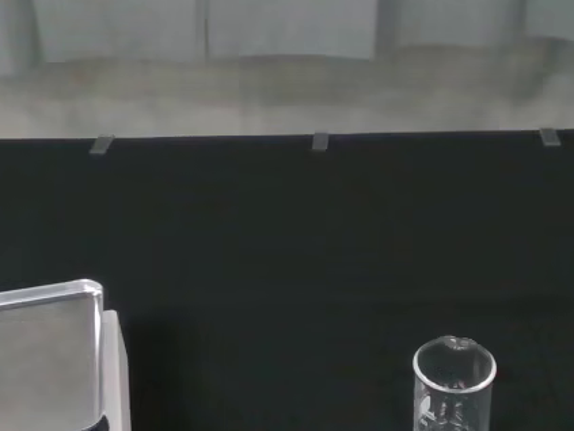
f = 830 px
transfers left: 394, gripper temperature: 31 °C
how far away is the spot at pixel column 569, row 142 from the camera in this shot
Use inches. 36.6
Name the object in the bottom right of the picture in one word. Beaker
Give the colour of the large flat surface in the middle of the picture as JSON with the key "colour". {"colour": "black"}
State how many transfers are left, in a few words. 394 transfers left
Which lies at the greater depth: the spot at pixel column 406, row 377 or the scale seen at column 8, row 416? spot at pixel column 406, row 377
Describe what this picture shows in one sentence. A clear glass beaker and a silver tray-like object with a white side sit on a black surface held down with pieces of tape, with a pale curtain behind.
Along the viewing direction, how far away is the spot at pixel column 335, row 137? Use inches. 38.3
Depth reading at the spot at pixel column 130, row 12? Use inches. 41.8
